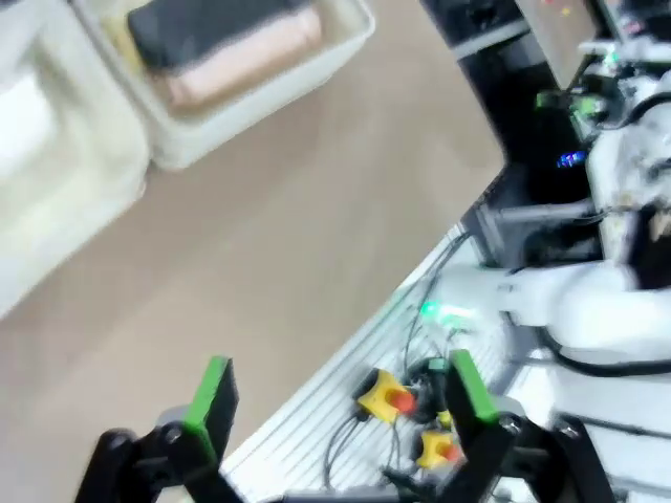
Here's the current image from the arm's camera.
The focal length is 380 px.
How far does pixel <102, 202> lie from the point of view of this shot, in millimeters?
Roughly 318 mm from the viewpoint.

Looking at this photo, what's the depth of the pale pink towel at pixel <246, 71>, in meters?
0.39 m, roughly.

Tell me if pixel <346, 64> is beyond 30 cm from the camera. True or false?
True

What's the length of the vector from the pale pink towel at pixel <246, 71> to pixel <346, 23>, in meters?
~0.14 m

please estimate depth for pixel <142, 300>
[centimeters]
Approximately 38 cm.

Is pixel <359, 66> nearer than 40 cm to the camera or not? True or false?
False

